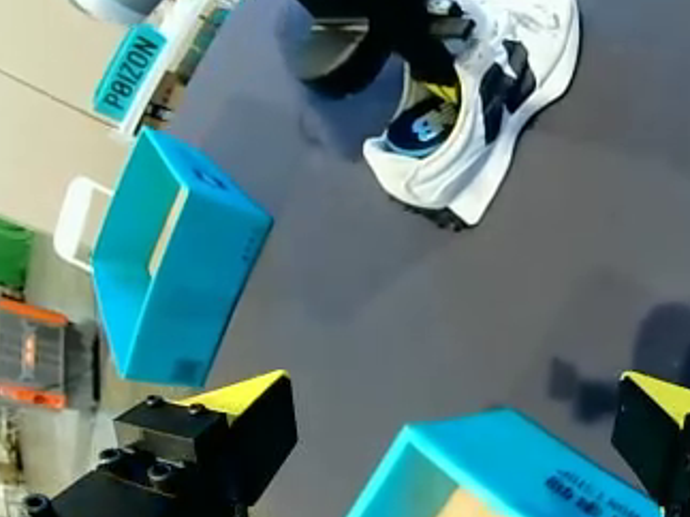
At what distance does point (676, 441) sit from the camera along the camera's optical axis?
6.5cm

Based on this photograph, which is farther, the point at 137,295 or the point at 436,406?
the point at 137,295

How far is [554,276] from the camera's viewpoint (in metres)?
0.349

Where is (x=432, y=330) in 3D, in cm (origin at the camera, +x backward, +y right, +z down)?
(-42.2, 8.1, 6.9)

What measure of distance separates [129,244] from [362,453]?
2.228 ft

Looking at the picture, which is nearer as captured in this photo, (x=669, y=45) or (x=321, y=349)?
(x=669, y=45)

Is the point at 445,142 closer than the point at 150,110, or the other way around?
the point at 445,142

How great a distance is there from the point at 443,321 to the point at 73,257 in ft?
7.592

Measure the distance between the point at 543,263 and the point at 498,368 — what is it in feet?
0.326

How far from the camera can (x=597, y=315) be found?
316mm

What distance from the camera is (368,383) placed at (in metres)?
0.462

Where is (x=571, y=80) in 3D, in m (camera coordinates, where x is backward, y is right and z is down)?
(-0.369, 0.212, -0.172)

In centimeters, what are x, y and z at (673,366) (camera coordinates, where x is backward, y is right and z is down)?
(-26.4, 23.6, 8.9)

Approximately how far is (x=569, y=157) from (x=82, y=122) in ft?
8.441

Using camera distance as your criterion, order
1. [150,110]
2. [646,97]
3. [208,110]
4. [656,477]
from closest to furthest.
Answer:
[656,477], [646,97], [208,110], [150,110]

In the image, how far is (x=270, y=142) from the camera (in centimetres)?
70.3

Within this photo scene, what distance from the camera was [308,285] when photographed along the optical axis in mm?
556

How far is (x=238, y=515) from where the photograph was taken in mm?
83

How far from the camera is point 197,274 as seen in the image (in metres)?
0.599

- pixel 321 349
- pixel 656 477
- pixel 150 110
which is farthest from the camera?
pixel 150 110

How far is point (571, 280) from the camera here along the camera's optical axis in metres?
0.337

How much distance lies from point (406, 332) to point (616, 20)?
1.256 ft

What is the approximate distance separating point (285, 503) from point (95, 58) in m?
2.336
